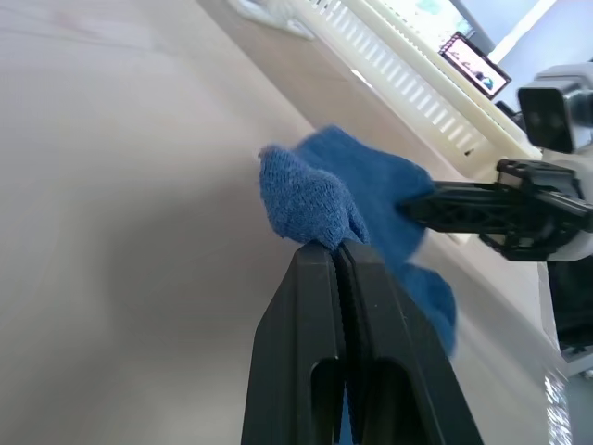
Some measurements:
Between point (x=248, y=69) and point (x=548, y=173), which is at greater depth?
Point (x=248, y=69)

Give me the range from the camera to point (x=31, y=260).
About 11.7 centimetres

Range to point (x=359, y=167)?
About 20.9 centimetres

Work out how far point (x=335, y=34) is from the camera's viewpoint.
About 32.2 centimetres

Point (x=359, y=167) and point (x=377, y=282): distance?
About 14.4 centimetres

Need the farther of point (x=103, y=239) and point (x=377, y=282) from the camera.
Point (x=103, y=239)

